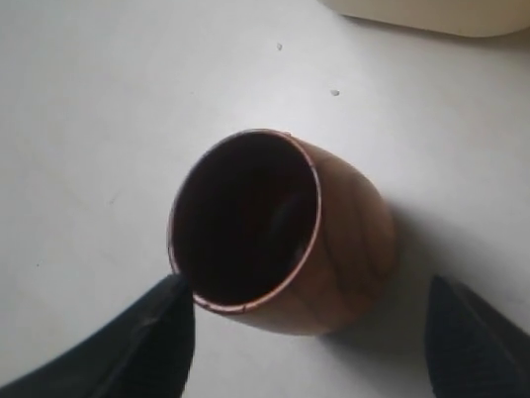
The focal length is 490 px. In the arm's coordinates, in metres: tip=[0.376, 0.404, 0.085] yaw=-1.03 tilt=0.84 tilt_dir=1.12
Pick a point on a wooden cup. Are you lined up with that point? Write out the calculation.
Wooden cup: at (282, 234)
Spot straight below the gripper: (436, 323)
Error right in the picture ≈ -0.067 m
Error up in the picture ≈ 0.040 m
Picture right, in the arm's axes = (cos(yaw), sin(yaw)) = (cos(-1.03), sin(-1.03)) = (0.515, -0.857)
Picture up, in the arm's axes = (-sin(yaw), cos(yaw)) = (0.857, 0.515)
Move = error right × picture right + error up × picture up = -0.067 × (0.515, -0.857) + 0.040 × (0.857, 0.515) = (0.000, 0.078) m
Target = tip + move = (0.376, 0.404) + (0.000, 0.078) = (0.376, 0.482) m
Distance to move = √(0.000² + 0.078²) = 0.078 m
Lined up (within 0.02 m)? 0.078 ≥ 0.02, so no
